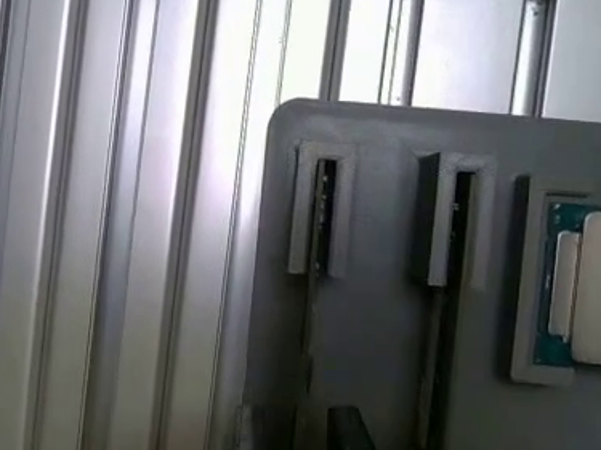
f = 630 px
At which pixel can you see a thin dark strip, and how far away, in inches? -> (306, 327), 7.0 inches
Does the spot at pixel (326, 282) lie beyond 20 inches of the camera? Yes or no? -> no
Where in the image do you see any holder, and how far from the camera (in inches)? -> (375, 375), 7.4 inches
